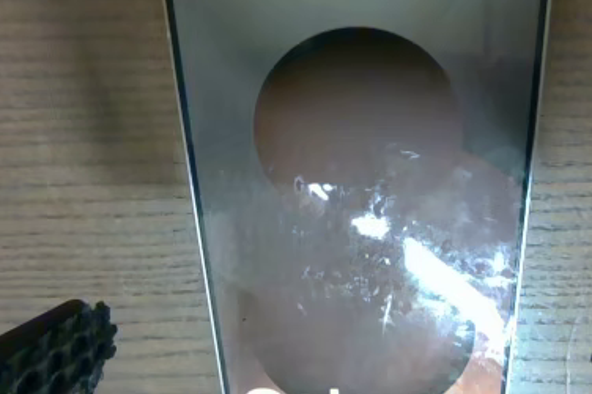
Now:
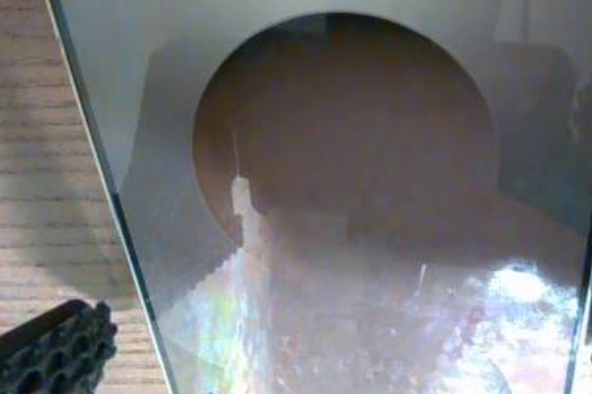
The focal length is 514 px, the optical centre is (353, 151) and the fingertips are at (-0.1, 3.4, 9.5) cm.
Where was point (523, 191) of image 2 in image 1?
[478, 151]
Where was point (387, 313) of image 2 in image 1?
[384, 245]
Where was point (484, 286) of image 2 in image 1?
[452, 220]
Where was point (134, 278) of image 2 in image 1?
[195, 225]
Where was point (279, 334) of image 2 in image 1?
[302, 265]
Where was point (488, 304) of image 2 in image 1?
[455, 237]
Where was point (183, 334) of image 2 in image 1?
[229, 268]
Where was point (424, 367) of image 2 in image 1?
[408, 291]
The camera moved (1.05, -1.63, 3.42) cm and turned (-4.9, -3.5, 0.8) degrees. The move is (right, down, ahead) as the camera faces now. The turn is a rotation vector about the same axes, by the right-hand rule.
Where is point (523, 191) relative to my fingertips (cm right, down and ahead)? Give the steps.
Same point in image 1: (478, 151)
Lens distortion: small
Corrected for the turn = (478, 151) rotated by (4.9, 3.5, -0.8) degrees = (512, 105)
Parallax in y = 105 − 191 = -86 px
Pixels from centre = 105 − 151 = -46 px
Depth = (focal length × move down − pixels from centre × move ahead) / parallax = (514 × (-1.63) − (-46) × 3.42) / (-86) = (-837.82 − (-157.32)) / (-86) = -680.5 / (-86) = 7.9 cm
Right of the camera = (x − centre x) × depth / focal length = (523 − 353) × 7.9 / 514 = 2.6 cm
Down from the camera = (y − centre y) × depth / focal length = (191 − 151) × 7.9 / 514 = 0.6 cm
From the fingertips = (right, down, depth) − fingertips = (2.6, 0.6, 7.9) − (-0.1, 3.4, 9.5) = (2.7, -2.8, -1.6) cm
Between the fingers? no
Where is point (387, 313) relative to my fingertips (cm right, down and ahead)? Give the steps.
Same point in image 1: (384, 245)
Lens distortion: small
Corrected for the turn = (384, 245) rotated by (4.9, 3.5, -0.8) degrees = (416, 200)
Parallax in y = 200 − 313 = -113 px
Pixels from centre = 200 − 151 = 49 px
Depth = (focal length × move down − pixels from centre × move ahead) / parallax = (514 × (-1.63) − 49 × 3.42) / (-113) = (-837.82 − 167.58) / (-113) = -1005.4 / (-113) = 8.9 cm
Right of the camera = (x − centre x) × depth / focal length = (387 − 353) × 8.9 / 514 = 0.6 cm
Down from the camera = (y − centre y) × depth / focal length = (313 − 151) × 8.9 / 514 = 2.8 cm
From the fingertips = (right, down, depth) − fingertips = (0.6, 2.8, 8.9) − (-0.1, 3.4, 9.5) = (0.7, -0.6, -0.6) cm
Between the fingers? yes
